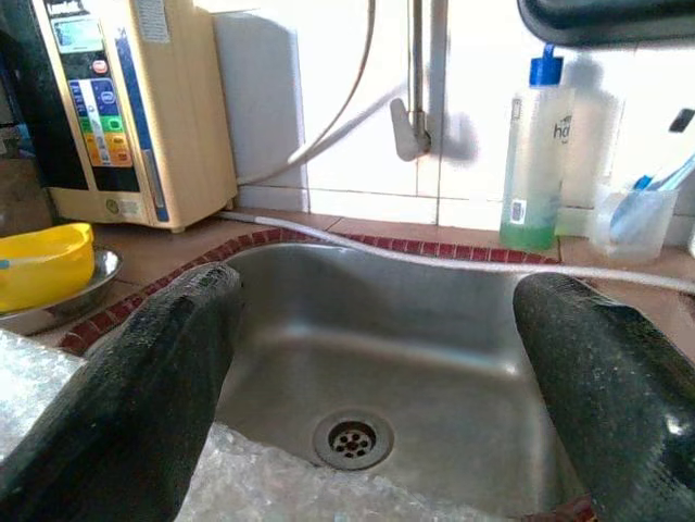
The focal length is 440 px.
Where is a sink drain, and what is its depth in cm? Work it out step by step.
Position in the image: (353, 439)
Opposite edges: (314, 440), (392, 440)
Size in pixels = 392 - 314 = 78 px
Actual size ≈ 8.7 cm
Distance from the camera = focal length · actual size / size in pixels = 440 · 8.7 / 78 = 49.1 cm
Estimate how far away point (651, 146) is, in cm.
46.3
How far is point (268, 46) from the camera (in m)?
0.589
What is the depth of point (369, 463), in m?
0.452
